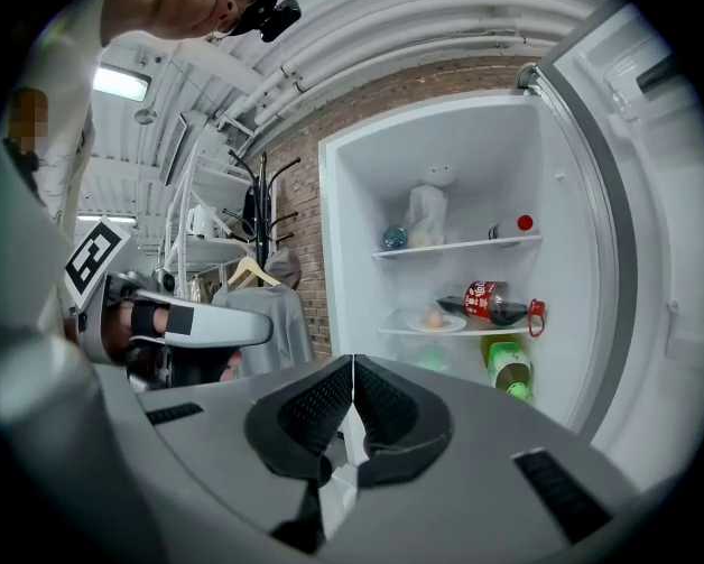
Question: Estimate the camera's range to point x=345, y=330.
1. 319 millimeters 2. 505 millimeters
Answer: 1

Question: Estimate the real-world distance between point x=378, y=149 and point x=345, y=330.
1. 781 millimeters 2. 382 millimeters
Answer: 2

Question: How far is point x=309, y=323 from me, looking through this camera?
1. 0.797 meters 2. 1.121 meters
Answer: 2

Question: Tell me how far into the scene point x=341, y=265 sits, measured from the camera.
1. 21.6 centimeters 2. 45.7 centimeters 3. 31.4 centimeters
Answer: 3

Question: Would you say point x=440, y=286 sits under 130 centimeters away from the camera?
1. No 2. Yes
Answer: 2

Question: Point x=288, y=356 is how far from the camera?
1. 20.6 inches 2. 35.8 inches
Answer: 1

